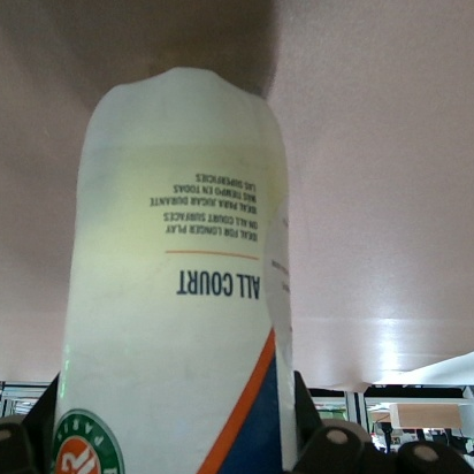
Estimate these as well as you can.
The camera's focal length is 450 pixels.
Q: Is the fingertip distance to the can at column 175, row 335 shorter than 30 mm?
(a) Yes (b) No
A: (b)
